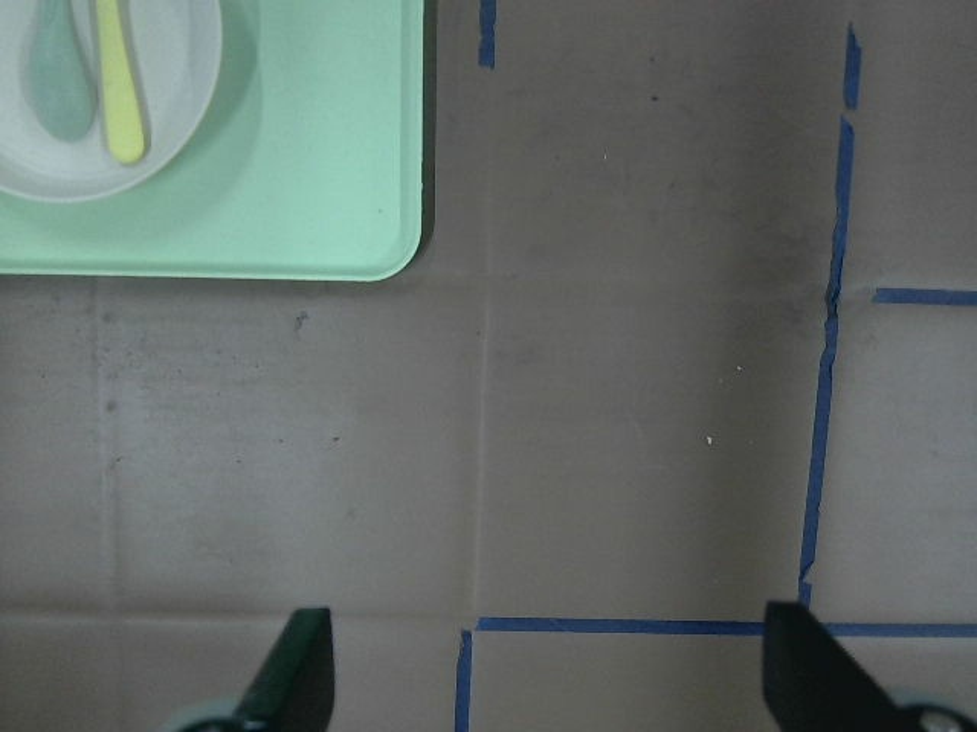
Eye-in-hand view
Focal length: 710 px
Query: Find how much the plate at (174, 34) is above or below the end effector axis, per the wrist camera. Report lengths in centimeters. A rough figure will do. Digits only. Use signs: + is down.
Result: -24
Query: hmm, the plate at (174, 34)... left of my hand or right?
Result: left
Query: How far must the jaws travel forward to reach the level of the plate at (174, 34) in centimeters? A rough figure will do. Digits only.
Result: 30
